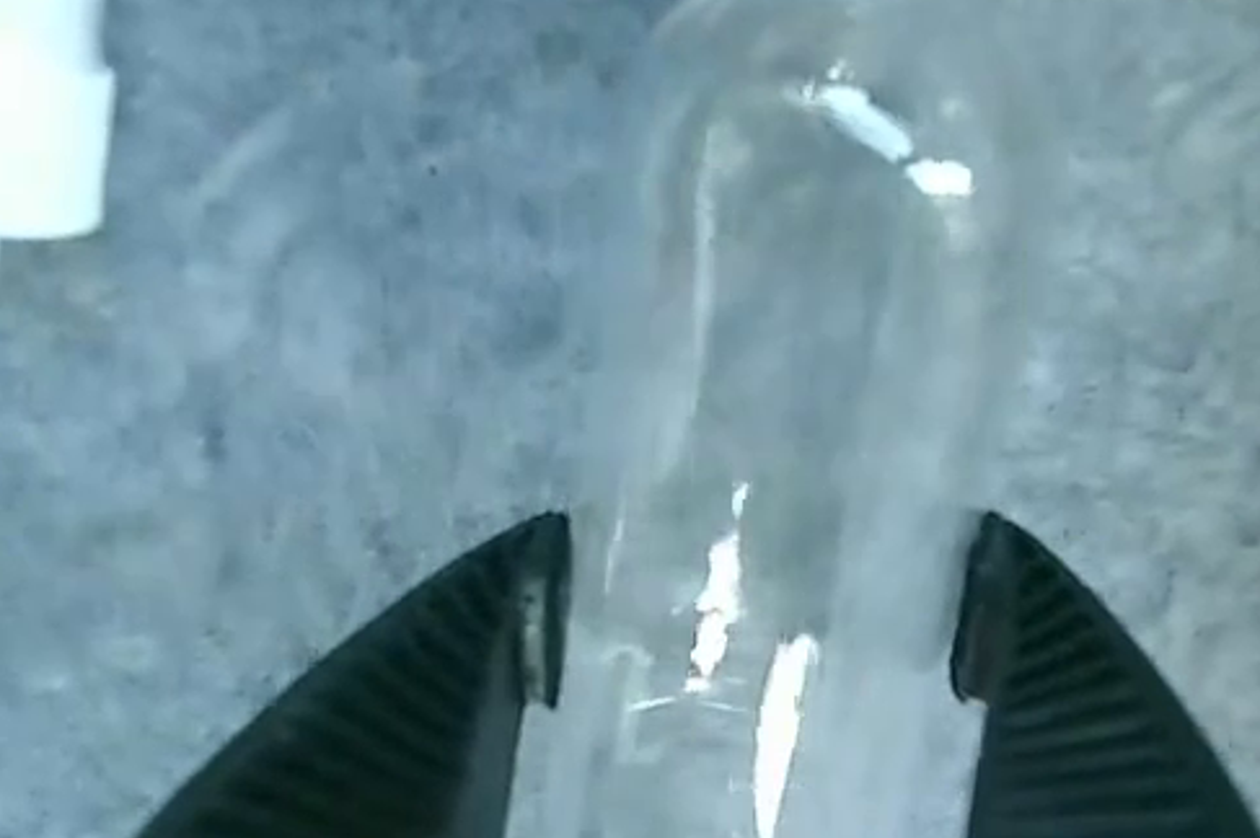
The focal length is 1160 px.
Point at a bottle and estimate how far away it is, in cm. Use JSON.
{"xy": [836, 190], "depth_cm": 12.4}
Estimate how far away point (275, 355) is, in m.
0.141
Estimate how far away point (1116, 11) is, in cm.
12.8
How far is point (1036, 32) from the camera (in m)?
0.129
